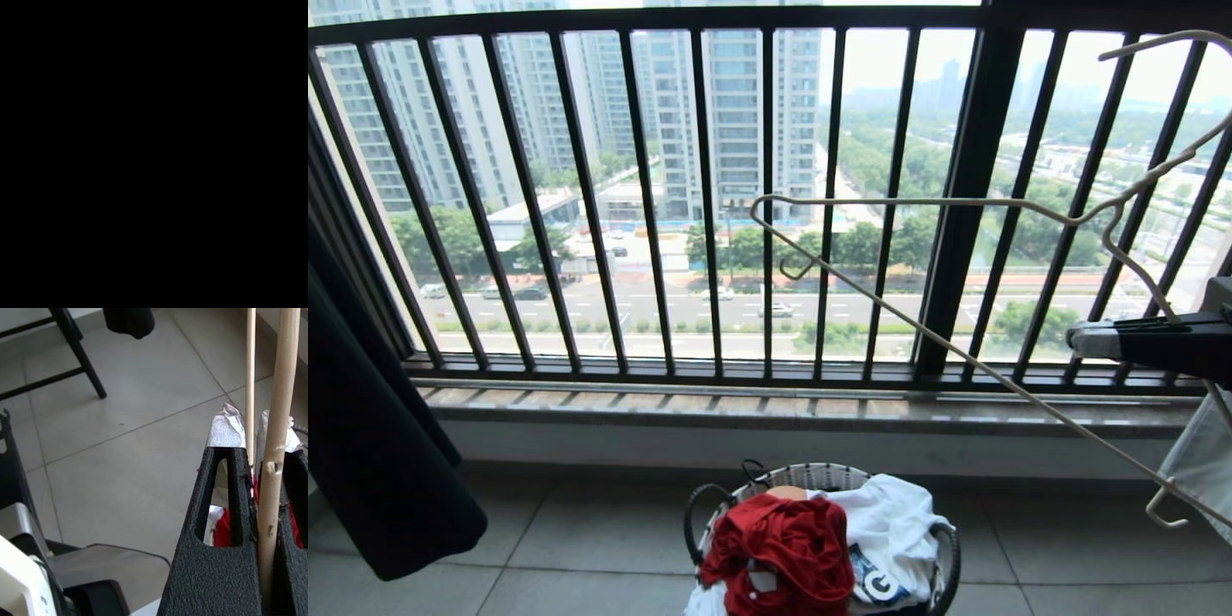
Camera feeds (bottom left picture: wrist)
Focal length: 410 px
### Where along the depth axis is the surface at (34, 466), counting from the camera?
About 130.6 centimetres

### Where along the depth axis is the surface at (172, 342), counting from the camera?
About 152.9 centimetres

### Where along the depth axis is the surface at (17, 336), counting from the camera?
About 162.9 centimetres

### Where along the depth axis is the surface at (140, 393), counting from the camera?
About 139.5 centimetres

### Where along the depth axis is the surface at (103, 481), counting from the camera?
About 120.8 centimetres

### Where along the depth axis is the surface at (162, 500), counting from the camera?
About 112.1 centimetres

